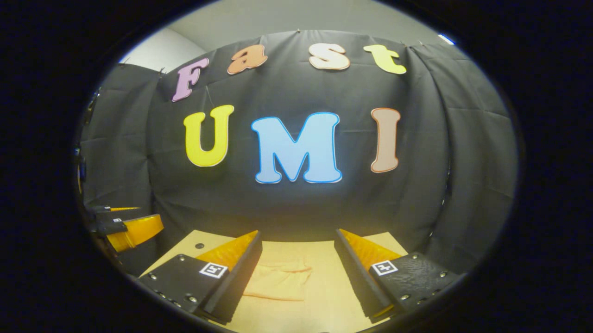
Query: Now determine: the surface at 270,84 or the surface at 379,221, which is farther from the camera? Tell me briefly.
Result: The more distant is the surface at 379,221.
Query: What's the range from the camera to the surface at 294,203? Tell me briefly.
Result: Looks like 843 millimeters.
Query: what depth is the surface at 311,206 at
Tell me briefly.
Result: 846 millimeters.
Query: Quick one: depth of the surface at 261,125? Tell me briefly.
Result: Depth: 769 millimeters.
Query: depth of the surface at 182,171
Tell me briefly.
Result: Looks like 805 millimeters.
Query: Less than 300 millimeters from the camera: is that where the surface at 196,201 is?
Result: No
